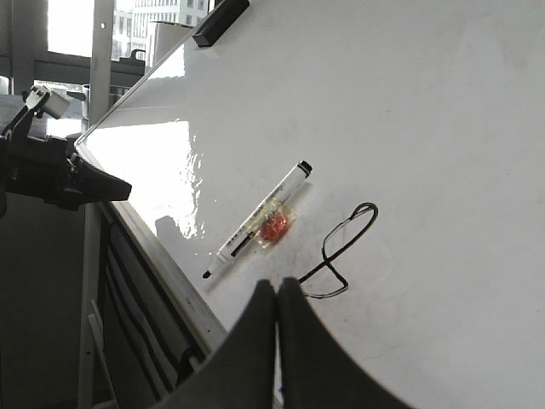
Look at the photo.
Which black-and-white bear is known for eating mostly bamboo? giant panda
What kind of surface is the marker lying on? a smooth white tabletop
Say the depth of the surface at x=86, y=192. 18.1 in
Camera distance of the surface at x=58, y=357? 41.9 in
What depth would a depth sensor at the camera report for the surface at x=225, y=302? 14.5 in
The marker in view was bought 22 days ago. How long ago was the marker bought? 22 days ago
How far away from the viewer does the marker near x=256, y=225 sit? 14.8 in
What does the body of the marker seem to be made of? plastic
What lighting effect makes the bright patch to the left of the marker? glare from reflected light
